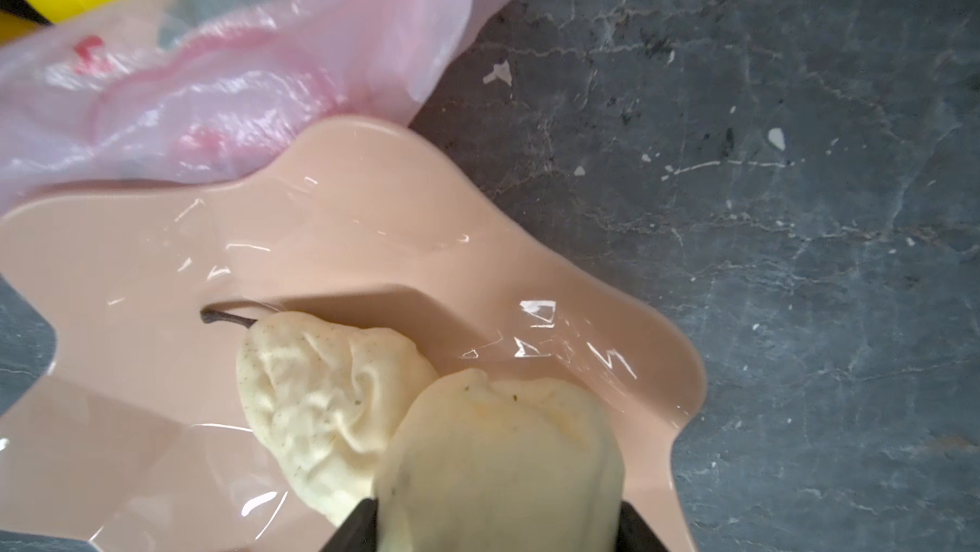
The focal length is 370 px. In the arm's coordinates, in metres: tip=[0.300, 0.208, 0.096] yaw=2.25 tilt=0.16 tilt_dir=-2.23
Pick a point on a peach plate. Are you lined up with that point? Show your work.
Peach plate: at (360, 234)
Spot straight below the gripper: (501, 361)
Error right in the image: about -0.042 m
Error up in the image: about 0.063 m
Image right, in the arm's axes = (cos(yaw), sin(yaw)) = (cos(2.25), sin(2.25)) = (-0.628, 0.778)
Image up, in the arm's axes = (-sin(yaw), cos(yaw)) = (-0.778, -0.628)
Move = error right * image right + error up * image up = -0.042 * (-0.628, 0.778) + 0.063 * (-0.778, -0.628) = (-0.023, -0.072) m
Target = tip + move = (0.300, 0.208) + (-0.023, -0.072) = (0.277, 0.136) m
Distance to move = sqrt((-0.023)^2 + (-0.072)^2) = 0.076 m
Lined up (within 0.02 m)? 0.076 >= 0.02, so no
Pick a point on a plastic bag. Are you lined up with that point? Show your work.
Plastic bag: at (171, 87)
Spot straight below the gripper: (501, 361)
Error right in the image: about -0.076 m
Error up in the image: about 0.097 m
Image right, in the arm's axes = (cos(yaw), sin(yaw)) = (cos(2.25), sin(2.25)) = (-0.628, 0.778)
Image up, in the arm's axes = (-sin(yaw), cos(yaw)) = (-0.778, -0.628)
Move = error right * image right + error up * image up = -0.076 * (-0.628, 0.778) + 0.097 * (-0.778, -0.628) = (-0.028, -0.120) m
Target = tip + move = (0.300, 0.208) + (-0.028, -0.120) = (0.272, 0.088) m
Distance to move = sqrt((-0.028)^2 + (-0.120)^2) = 0.123 m
Lined up (within 0.02 m)? 0.123 >= 0.02, so no
